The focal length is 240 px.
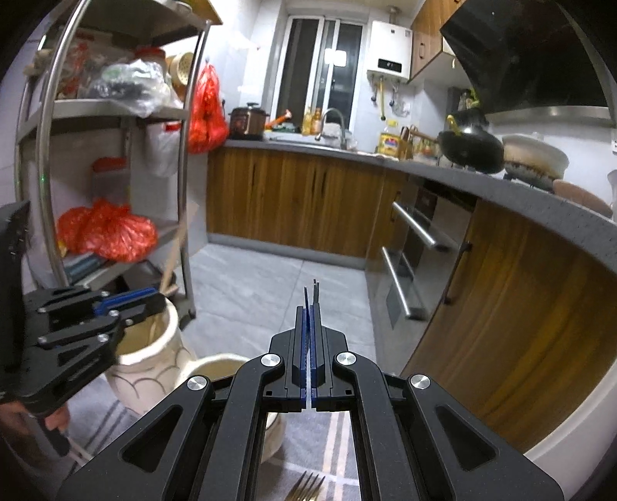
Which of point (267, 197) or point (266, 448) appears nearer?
point (266, 448)

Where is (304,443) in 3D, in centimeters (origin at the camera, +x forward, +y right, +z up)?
(18.9, -0.4, -19.5)

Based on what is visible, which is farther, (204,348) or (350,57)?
(350,57)

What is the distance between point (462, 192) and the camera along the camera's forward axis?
47.2 cm

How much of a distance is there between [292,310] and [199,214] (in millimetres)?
963

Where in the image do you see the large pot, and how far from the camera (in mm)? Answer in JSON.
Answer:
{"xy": [154, 358], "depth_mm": 125}

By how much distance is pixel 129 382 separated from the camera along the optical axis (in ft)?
0.381

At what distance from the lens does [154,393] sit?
12.6 cm

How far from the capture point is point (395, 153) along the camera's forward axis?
1.564 meters

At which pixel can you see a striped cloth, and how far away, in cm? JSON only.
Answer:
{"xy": [331, 435], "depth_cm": 20.0}

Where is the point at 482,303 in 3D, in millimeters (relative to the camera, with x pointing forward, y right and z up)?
(335, 308, -87)

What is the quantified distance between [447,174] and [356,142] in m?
1.476

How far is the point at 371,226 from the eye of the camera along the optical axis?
1.530m

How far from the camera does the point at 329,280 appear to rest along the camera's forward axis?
150.3cm

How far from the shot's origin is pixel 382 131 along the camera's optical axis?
1.560m

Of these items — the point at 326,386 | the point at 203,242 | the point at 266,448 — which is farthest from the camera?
the point at 203,242

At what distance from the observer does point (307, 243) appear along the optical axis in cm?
163.6

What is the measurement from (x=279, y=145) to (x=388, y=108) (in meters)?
1.032

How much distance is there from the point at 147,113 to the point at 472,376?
94.4 cm
